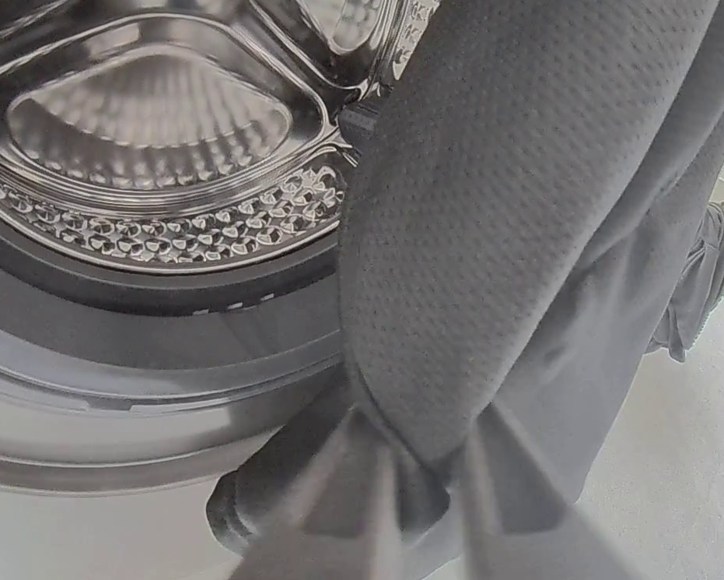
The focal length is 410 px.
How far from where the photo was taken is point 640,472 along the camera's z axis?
55.6 cm

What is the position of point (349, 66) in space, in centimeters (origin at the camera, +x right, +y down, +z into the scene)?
(-1.8, -23.0, 38.1)

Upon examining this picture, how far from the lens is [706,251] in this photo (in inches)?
16.72

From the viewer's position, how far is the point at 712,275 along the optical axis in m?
0.466

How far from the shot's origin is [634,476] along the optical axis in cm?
55.1

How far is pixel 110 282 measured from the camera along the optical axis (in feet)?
0.600

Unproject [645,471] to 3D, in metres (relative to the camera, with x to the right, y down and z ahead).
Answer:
(0.430, 0.320, 0.559)

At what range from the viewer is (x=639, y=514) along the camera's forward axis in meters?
0.501

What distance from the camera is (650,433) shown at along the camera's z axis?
61.7 centimetres

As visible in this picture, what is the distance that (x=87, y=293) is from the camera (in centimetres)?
17.4

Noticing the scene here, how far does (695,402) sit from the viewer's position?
67.9 centimetres

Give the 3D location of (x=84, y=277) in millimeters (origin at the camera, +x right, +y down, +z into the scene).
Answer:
(-127, 1, 172)
